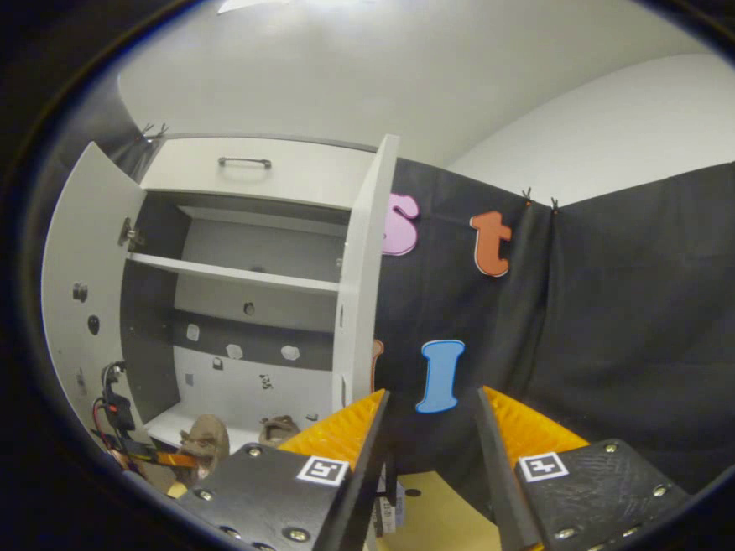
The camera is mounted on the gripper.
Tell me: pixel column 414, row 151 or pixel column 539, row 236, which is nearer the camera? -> pixel column 539, row 236
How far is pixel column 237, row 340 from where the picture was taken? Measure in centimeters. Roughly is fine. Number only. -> 68
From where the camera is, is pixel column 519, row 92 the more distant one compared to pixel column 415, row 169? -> Yep
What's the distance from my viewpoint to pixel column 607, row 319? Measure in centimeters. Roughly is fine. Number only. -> 57
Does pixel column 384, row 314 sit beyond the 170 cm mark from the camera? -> Nope
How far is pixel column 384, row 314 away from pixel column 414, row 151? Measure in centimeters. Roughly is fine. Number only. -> 239
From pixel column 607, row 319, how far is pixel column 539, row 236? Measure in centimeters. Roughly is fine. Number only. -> 47
